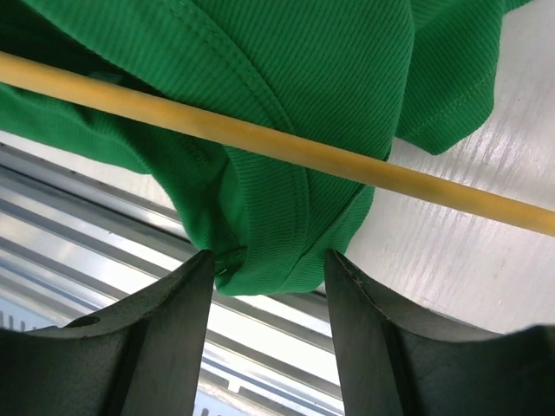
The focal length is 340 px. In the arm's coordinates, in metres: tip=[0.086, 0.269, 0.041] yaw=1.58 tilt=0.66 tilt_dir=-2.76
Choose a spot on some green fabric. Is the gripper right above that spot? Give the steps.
Green fabric: pixel (348, 74)
Where the gripper would land: (268, 256)
Gap right in the picture ≈ 0.032 m
Gap up in the picture ≈ 0.071 m
Picture right, in the arm's axes = (cos(yaw), sin(yaw)) = (cos(1.58), sin(1.58)) = (-0.009, 1.000)
Picture up, in the arm's axes = (-sin(yaw), cos(yaw)) = (-1.000, -0.009)
Move = gap right × picture right + gap up × picture up = 0.032 × (-0.009, 1.000) + 0.071 × (-1.000, -0.009) = (-0.071, 0.031) m
Goal = tip + move = (0.086, 0.269) + (-0.071, 0.031) = (0.015, 0.300) m
Distance to move = √((-0.071)² + 0.031²) = 0.077 m
Lined up (within 0.02 m)? 0.077 ≥ 0.02, so no
